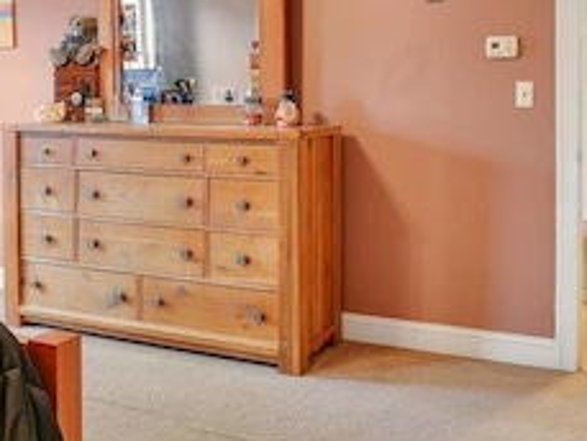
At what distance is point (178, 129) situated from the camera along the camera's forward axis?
3.55 meters

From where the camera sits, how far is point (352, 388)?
333 cm

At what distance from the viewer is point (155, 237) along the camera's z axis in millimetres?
3679

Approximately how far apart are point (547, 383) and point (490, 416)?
0.46 metres

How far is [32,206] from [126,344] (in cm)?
84

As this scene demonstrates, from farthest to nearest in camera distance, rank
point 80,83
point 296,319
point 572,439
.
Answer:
point 80,83 → point 296,319 → point 572,439

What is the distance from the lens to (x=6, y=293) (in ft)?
13.3

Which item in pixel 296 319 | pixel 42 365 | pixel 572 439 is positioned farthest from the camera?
pixel 296 319

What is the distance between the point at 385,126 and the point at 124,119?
1.38 meters

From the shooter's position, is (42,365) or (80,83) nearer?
(42,365)

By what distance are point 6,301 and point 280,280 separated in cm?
156

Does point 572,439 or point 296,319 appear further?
point 296,319

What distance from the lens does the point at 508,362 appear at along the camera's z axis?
3.62 metres

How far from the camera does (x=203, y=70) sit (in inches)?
154

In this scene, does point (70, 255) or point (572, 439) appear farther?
point (70, 255)

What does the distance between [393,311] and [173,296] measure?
1028 millimetres

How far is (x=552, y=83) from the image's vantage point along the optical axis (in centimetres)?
338

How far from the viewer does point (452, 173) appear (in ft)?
11.9

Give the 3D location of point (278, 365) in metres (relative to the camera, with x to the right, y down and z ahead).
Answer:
(-0.07, 0.60, 3.52)

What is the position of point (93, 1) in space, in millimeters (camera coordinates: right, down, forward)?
(-1109, -1215, 4236)

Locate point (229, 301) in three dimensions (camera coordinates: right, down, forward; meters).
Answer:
(-0.29, 0.34, 3.56)

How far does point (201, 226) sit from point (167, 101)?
0.82m

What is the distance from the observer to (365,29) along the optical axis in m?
3.66
